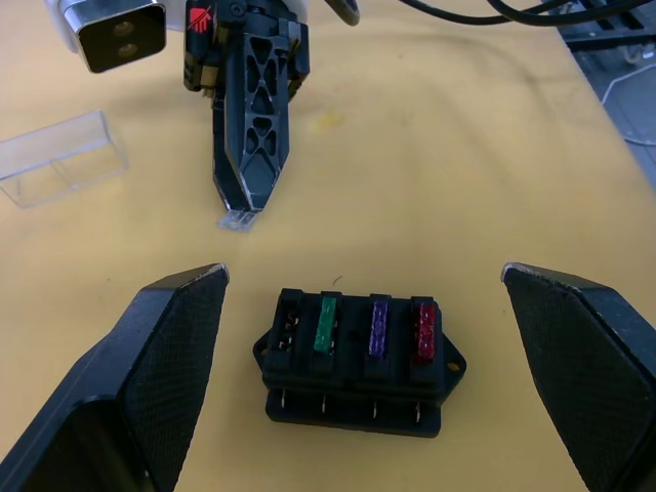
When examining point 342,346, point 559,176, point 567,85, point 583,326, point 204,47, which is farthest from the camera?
point 567,85

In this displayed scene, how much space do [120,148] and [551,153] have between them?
0.841 ft

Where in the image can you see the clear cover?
[63, 160]

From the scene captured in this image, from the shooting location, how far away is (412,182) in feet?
0.707

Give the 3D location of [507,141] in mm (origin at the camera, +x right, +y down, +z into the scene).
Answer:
(101, -59, 228)

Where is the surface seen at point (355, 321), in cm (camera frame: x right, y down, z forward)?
(0.9, 2.7, 14.3)

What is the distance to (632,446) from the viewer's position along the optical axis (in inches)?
2.38

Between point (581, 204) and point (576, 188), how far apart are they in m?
0.011

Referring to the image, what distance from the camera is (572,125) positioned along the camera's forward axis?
23.1 centimetres

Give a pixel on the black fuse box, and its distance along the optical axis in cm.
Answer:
[360, 359], 13.4 cm

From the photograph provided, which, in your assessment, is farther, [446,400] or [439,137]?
[439,137]

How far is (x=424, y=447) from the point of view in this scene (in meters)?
0.145

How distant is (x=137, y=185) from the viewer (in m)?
0.232

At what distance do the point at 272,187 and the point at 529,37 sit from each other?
0.235 metres

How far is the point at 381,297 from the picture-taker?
0.147 metres

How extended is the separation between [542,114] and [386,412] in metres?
0.201

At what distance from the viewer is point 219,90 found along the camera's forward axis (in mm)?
200

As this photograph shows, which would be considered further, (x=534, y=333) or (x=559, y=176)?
(x=559, y=176)

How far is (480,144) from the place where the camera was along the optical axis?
0.749ft
